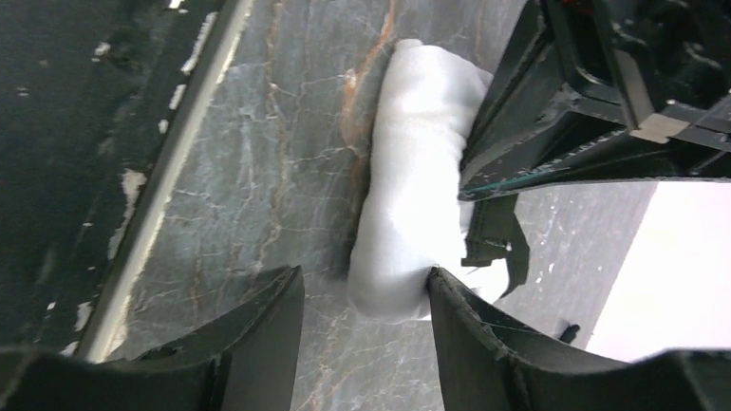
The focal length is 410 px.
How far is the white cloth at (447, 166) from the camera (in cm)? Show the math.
Physical size: about 10.2 cm
Edges: (420, 318), (466, 61)
Size in pixels = sqrt((466 - 420)^2 + (318 - 61)^2) = 261 px
Depth = focal length * physical size / size in pixels = 410 * 10.2 / 261 = 16.0 cm
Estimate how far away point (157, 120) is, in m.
0.104
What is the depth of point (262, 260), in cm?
14.2
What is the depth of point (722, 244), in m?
0.597
